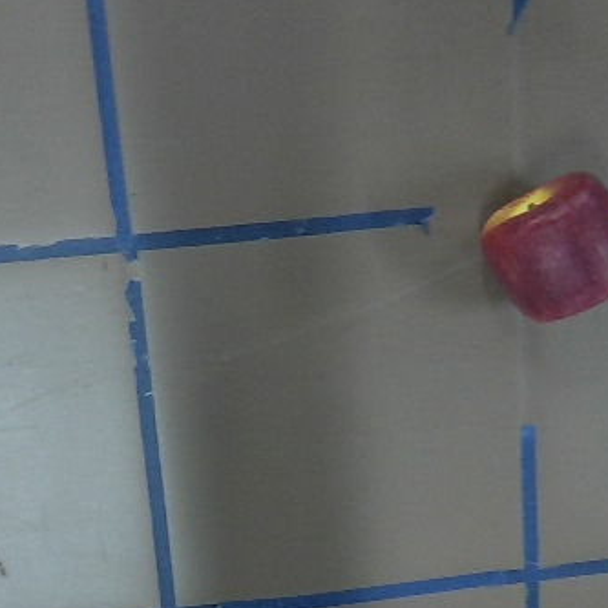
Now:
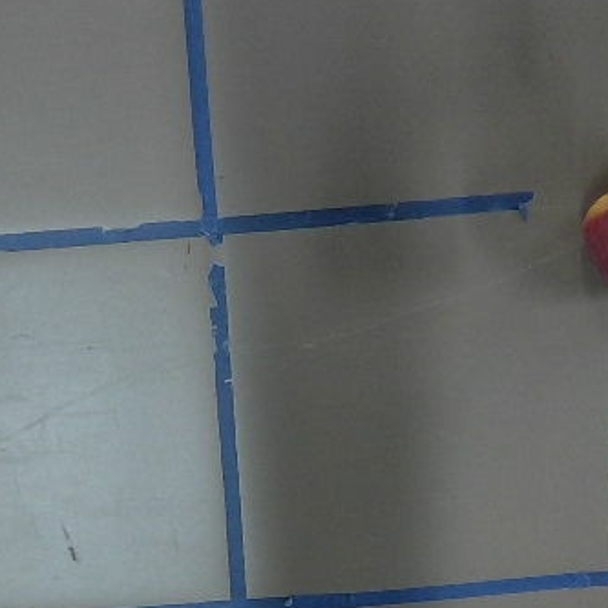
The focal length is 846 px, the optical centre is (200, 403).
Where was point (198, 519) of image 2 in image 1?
[123, 530]
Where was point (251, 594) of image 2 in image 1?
[180, 602]
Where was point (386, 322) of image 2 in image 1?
[300, 332]
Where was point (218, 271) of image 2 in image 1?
[135, 286]
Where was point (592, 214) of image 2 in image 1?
[488, 227]
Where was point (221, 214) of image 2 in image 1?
[135, 231]
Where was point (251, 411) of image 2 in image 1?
[172, 423]
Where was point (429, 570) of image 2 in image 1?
[351, 573]
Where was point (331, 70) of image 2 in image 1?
[238, 89]
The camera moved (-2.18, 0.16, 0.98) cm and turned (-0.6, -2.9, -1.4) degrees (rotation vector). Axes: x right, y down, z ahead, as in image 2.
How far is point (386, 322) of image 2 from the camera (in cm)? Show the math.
In image 1: (300, 332)
Lens distortion: small
Without the rotation = (300, 332) rotated by (0.6, 2.9, 1.4) degrees = (346, 326)
Disparity in x = 346 - 386 = -40 px
Pixels from centre = 346 - 200 = 146 px
Depth = (focal length * move right - pixels from centre * move ahead) / disparity = (846 * (-2.18) - 146 * 0.98) / (-40) = (-1844.28 - 143.08) / (-40) = -1987.36 / (-40) = 49.7 cm
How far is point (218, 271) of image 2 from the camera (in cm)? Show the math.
In image 1: (135, 286)
Lens distortion: small
Without the rotation = (135, 286) rotated by (0.6, 2.9, 1.4) degrees = (181, 276)
Disparity in x = 181 - 218 = -37 px
Pixels from centre = 181 - 200 = -19 px
Depth = (focal length * move right - pixels from centre * move ahead) / disparity = (846 * (-2.18) - (-19) * 0.98) / (-37) = (-1844.28 - (-18.62)) / (-37) = -1825.66 / (-37) = 49.3 cm
